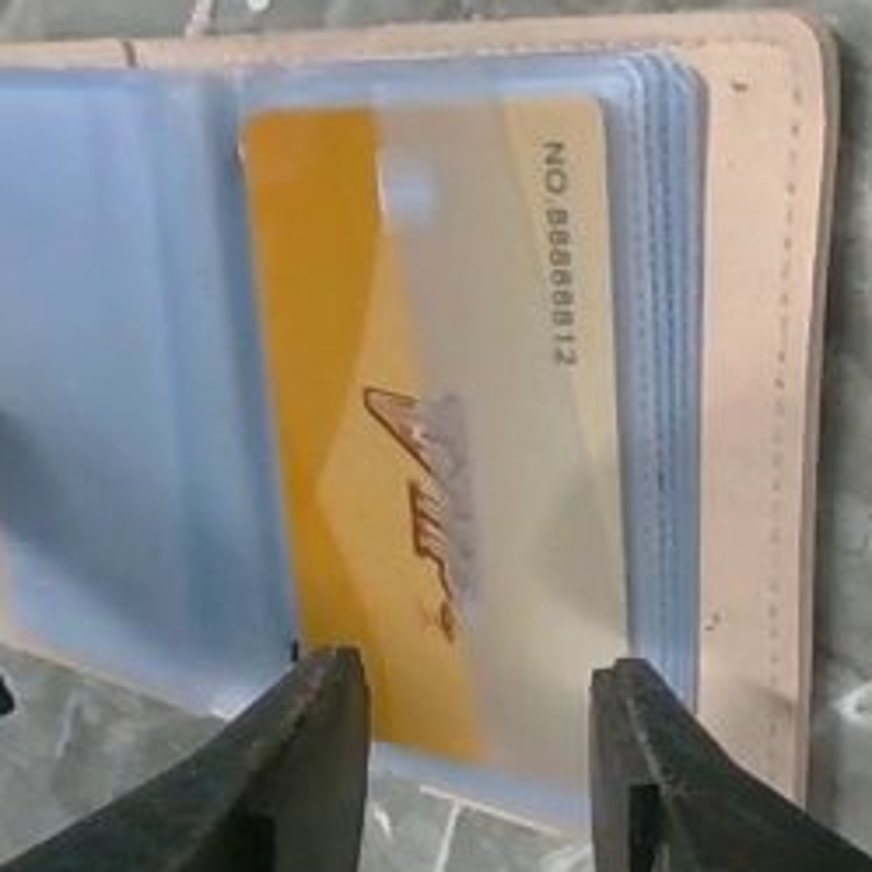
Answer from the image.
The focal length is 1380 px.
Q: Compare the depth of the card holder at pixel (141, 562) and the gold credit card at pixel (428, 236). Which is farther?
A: card holder
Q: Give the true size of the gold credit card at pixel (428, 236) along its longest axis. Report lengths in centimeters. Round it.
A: 9
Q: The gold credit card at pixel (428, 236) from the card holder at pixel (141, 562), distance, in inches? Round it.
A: 3
